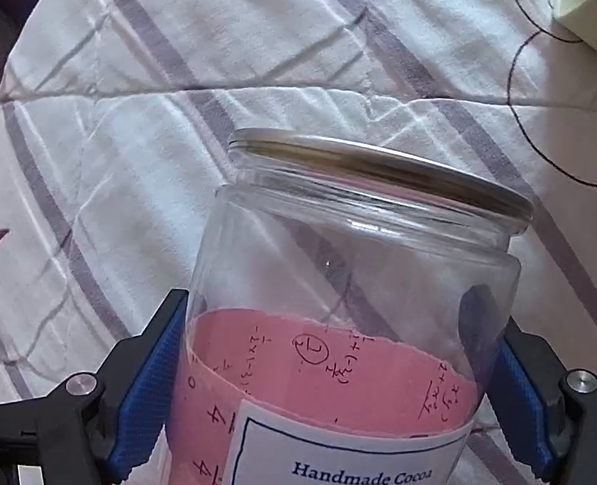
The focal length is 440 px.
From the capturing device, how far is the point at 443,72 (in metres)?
0.125

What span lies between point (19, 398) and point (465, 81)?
8.00 inches

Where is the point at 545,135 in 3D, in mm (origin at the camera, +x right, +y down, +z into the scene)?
(80, -32, 122)

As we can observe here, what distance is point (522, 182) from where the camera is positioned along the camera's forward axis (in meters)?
0.123

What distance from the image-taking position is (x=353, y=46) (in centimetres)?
12.8

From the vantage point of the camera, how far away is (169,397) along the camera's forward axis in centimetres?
8.8

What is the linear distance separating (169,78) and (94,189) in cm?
4.6

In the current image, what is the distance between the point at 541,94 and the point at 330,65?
7.1cm

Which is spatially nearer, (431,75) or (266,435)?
(266,435)

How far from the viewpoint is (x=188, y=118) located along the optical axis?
5.28 inches

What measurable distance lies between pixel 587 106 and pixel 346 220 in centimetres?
11.2

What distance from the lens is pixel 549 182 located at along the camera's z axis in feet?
0.400

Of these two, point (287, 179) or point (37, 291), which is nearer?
point (287, 179)

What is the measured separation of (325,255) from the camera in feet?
0.227

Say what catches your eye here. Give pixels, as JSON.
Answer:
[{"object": "clear plastic cookie jar", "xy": [338, 353]}]

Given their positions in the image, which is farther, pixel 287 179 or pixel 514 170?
pixel 514 170

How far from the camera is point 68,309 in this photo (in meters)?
0.139

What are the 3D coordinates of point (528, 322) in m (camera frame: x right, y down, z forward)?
(0.072, 0.027, 0.123)
